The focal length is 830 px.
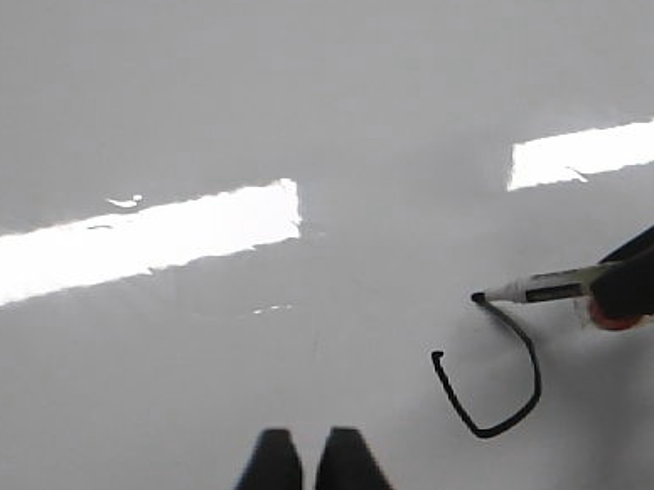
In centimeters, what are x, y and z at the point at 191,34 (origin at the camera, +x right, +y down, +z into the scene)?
(-7.2, -11.2, 44.3)

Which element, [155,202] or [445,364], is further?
[445,364]

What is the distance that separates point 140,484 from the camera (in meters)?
0.335

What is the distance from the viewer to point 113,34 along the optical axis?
16.51 inches

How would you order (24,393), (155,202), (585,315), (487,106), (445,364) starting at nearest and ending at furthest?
1. (24,393)
2. (155,202)
3. (445,364)
4. (585,315)
5. (487,106)

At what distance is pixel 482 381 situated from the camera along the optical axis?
1.422 ft

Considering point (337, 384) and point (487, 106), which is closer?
point (337, 384)

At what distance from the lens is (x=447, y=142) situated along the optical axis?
0.499m

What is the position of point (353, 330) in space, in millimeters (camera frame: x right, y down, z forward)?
(13, 43, 411)

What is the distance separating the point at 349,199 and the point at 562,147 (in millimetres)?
175

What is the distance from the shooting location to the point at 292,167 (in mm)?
438

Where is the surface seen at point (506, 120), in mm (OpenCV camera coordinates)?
(114, -79, 531)

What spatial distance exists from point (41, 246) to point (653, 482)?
34.0 cm

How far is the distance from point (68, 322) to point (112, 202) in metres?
0.062

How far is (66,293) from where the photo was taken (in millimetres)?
355

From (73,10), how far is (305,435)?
9.33 inches

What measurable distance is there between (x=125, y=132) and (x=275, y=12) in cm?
12.8

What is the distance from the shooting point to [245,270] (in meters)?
0.399

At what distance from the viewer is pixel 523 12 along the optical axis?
0.584 meters

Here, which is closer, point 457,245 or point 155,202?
point 155,202

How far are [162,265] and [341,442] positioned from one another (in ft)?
0.917

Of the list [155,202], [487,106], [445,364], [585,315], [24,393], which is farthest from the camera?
[487,106]

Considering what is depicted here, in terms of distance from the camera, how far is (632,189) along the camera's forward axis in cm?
55.6
